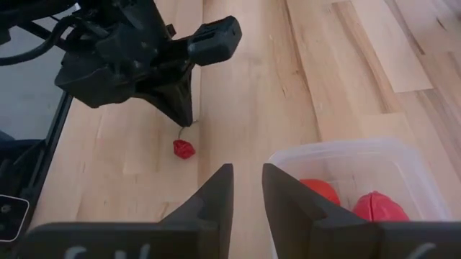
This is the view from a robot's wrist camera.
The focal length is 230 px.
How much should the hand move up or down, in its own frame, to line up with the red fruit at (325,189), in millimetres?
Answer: Down by 61 millimetres.
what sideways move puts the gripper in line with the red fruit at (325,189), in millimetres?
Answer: Right by 73 millimetres.
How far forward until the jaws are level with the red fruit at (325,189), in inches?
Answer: About 2.9 inches.
